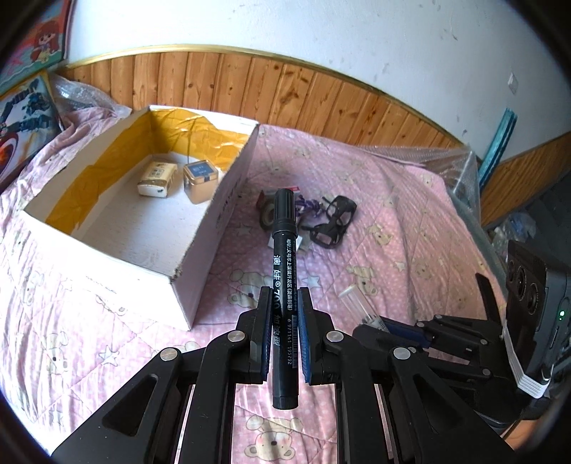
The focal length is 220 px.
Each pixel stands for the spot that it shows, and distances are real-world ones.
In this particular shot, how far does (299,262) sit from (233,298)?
0.367ft

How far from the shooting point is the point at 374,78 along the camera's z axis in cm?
52.9

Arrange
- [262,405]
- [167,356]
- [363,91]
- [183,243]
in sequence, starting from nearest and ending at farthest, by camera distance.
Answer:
[167,356] < [262,405] < [183,243] < [363,91]

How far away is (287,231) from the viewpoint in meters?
0.132

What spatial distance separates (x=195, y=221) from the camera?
31.2 cm

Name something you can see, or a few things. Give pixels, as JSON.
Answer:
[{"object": "whitewashed wall", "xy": [321, 35]}]

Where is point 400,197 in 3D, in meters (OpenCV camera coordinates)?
(0.335, -0.111, 0.558)

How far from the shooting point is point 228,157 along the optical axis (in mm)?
365

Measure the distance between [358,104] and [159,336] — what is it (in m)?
0.780

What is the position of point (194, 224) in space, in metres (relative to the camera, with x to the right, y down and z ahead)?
(-0.130, -0.019, 0.308)

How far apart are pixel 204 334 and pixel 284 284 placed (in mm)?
153

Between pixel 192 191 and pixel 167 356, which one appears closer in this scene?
pixel 167 356

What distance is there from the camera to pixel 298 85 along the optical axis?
0.545 meters

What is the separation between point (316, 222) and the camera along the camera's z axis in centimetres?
38.1

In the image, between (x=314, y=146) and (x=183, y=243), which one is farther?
(x=314, y=146)

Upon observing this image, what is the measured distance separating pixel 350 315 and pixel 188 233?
0.838 ft

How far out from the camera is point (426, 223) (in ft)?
1.690

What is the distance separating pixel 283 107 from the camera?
0.599m
